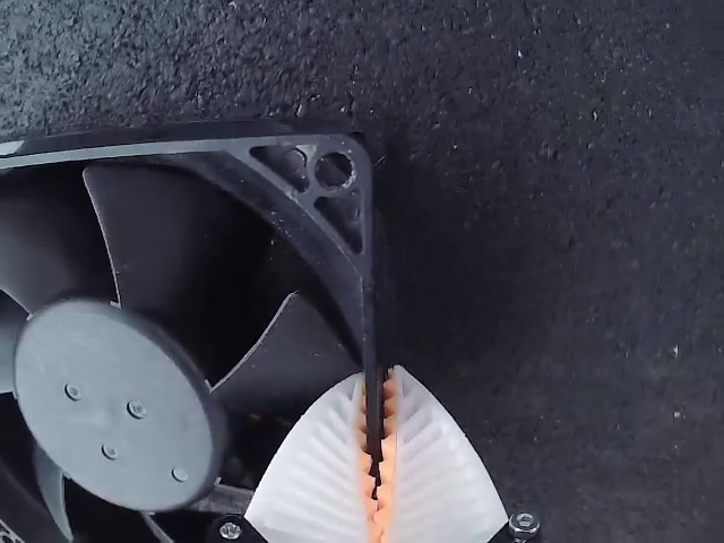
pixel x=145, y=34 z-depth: 10 centimeters.
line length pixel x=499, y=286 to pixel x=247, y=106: 6 centimeters.
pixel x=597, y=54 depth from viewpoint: 10 centimeters.
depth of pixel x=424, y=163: 11 centimeters.
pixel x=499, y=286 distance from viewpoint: 12 centimeters.
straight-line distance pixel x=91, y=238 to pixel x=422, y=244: 7 centimeters.
